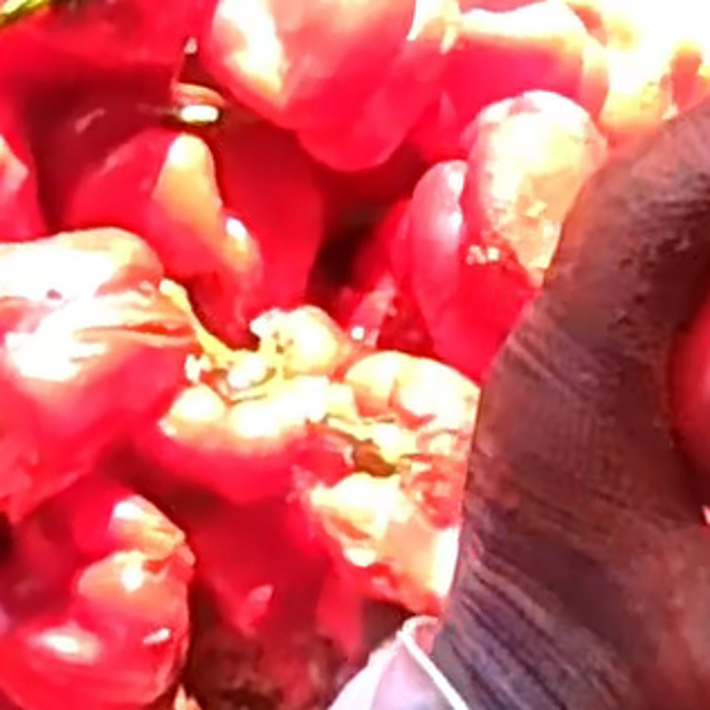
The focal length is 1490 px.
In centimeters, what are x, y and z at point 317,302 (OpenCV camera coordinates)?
(-1.7, -2.4, 67.8)

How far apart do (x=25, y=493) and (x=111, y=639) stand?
7.3cm

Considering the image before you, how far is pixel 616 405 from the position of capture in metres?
0.266

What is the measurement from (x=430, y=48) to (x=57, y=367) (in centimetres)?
20.1

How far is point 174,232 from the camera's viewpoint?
625 millimetres

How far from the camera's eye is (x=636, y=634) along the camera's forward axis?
262 mm

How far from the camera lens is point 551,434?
0.884 feet

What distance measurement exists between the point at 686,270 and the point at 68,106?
1.481 ft

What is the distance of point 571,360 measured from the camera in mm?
267

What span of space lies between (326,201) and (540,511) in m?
0.410

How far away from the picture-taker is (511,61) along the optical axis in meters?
0.642

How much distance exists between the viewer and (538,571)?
0.273 m

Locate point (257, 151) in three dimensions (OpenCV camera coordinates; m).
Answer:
(-0.043, -0.089, 0.651)

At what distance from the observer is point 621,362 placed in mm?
265

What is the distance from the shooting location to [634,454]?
0.879 ft

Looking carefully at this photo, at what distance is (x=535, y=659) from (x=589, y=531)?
0.026m

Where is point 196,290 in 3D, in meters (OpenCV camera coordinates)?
(-0.068, -0.028, 0.649)

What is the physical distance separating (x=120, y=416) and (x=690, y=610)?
14.63 inches
